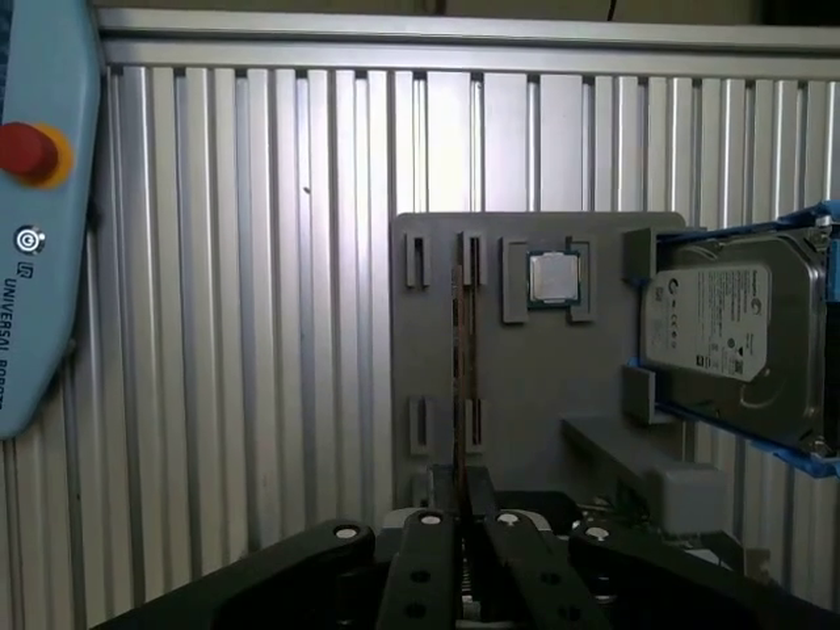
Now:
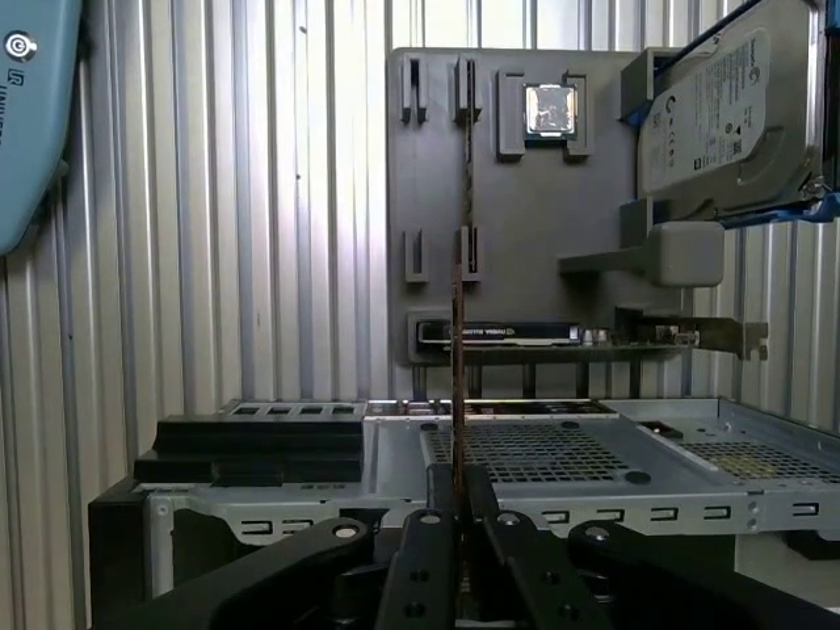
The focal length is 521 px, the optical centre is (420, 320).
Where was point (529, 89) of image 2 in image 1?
[533, 258]
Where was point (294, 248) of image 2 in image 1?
[299, 407]
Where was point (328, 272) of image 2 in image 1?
[333, 430]
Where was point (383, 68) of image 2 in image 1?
[387, 230]
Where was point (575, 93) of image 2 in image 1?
[579, 260]
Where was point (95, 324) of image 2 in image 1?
[102, 488]
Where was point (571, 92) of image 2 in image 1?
[575, 259]
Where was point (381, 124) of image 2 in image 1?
[385, 286]
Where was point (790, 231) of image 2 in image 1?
hidden
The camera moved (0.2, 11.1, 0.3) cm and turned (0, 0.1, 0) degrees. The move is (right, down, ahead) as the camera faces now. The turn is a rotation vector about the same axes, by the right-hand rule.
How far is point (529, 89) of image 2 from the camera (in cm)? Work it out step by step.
Same point in image 1: (533, 258)
Lens distortion: small
Corrected for the turn = (533, 258) rotated by (0, -0.1, 0) degrees = (532, 258)
Shift in y = 258 − 89 = 169 px
Pixels from centre = 258 − 320 = -62 px
Depth = (focal length × move down − pixels from centre × move ahead) ÷ shift = (521 × 11.1 − (-62) × 0.3) ÷ 169 = (5783.1 − (-18.6)) ÷ 169 = 5801.7 ÷ 169 = 34.3 cm
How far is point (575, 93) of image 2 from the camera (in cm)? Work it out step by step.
Same point in image 1: (579, 260)
Lens distortion: small
Corrected for the turn = (579, 260) rotated by (0, -0.1, 0) degrees = (578, 260)
Shift in y = 260 − 93 = 167 px
Pixels from centre = 260 − 320 = -60 px
Depth = (focal length × move down − pixels from centre × move ahead) ÷ shift = (521 × 11.1 − (-60) × 0.3) ÷ 167 = (5783.1 − (-18)) ÷ 167 = 5801.1 ÷ 167 = 34.7 cm
